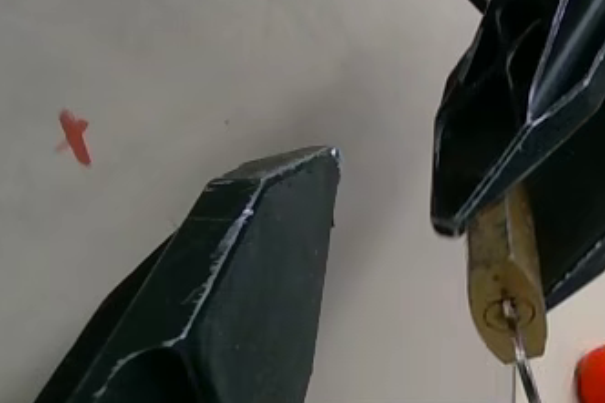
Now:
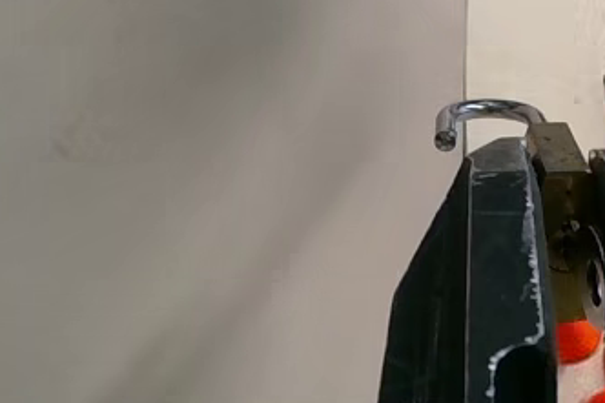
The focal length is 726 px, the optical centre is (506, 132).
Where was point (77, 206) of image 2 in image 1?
hidden
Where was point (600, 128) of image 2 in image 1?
out of view
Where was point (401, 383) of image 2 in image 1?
on the gripper
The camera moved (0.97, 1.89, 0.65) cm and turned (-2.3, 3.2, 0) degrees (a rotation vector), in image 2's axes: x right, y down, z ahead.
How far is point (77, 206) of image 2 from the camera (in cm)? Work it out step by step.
In image 1: hidden, so can't triangulate
Depth ~ 16.3 cm
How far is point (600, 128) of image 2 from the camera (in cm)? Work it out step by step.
In image 1: out of view, so can't triangulate
Depth ~ 51.7 cm
